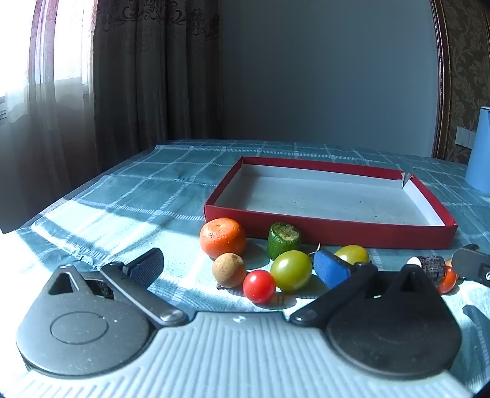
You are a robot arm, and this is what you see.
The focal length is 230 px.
Carrying the shallow red box located at column 331, row 236 to the brown round fruit located at column 229, row 269 means a horizontal move to the left in the frame.
Going from the red cherry tomato located at column 259, row 286 to the brown round fruit located at column 229, row 269 in camera left/right, up/down and forward/back terms: 2.3 centimetres to the left, 0.8 centimetres up and 1.7 centimetres forward.
